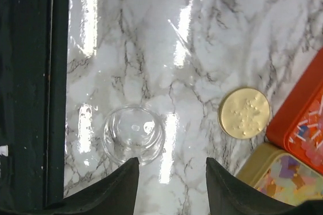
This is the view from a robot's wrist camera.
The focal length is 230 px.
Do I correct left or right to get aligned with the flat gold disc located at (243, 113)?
Right
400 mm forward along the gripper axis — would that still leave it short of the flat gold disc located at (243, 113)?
No
